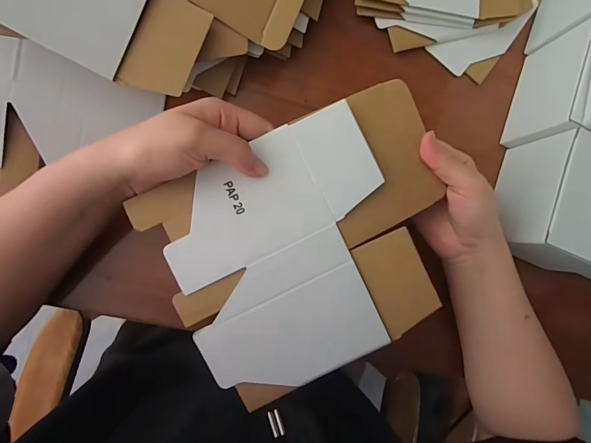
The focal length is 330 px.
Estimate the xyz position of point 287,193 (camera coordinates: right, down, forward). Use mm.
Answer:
(-6, -22, 259)

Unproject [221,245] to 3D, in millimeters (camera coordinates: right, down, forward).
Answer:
(-60, 19, 262)

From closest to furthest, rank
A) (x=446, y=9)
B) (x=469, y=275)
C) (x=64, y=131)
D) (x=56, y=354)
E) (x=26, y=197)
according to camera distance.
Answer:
(x=26, y=197)
(x=64, y=131)
(x=469, y=275)
(x=446, y=9)
(x=56, y=354)

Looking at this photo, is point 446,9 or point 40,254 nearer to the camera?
point 40,254

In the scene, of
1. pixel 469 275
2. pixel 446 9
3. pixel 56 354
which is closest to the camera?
pixel 469 275

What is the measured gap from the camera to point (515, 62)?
1.269 feet

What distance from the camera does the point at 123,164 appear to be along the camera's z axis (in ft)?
0.726

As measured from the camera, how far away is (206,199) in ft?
0.859

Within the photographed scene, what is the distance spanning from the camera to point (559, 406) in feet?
0.992

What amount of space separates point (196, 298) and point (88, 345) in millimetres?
341

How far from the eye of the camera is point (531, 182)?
0.327m

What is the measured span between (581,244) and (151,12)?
1.523 ft

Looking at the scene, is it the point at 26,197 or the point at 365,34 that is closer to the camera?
the point at 26,197

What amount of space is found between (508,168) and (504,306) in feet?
0.519

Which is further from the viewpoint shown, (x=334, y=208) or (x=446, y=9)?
(x=446, y=9)

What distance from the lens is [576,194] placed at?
361mm

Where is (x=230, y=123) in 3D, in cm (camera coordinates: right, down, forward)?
(-5.0, -7.5, 25.0)

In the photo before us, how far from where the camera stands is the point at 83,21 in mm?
244

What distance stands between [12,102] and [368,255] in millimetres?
312

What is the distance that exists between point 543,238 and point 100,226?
380 mm

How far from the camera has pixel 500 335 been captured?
305 millimetres

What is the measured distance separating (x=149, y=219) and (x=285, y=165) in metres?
0.116

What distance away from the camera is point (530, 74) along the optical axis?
369mm
